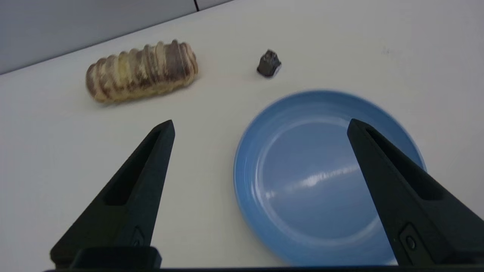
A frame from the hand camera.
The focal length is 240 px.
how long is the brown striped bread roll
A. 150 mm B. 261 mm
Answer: A. 150 mm
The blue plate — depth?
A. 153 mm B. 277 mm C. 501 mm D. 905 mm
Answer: B. 277 mm
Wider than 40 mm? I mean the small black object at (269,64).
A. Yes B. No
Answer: B. No
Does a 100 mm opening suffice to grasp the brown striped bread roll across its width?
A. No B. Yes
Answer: B. Yes
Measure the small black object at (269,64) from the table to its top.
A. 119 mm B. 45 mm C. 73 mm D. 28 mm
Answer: D. 28 mm
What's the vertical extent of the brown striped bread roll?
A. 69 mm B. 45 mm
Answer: B. 45 mm
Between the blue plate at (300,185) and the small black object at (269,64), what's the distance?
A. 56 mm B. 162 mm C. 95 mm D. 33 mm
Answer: B. 162 mm
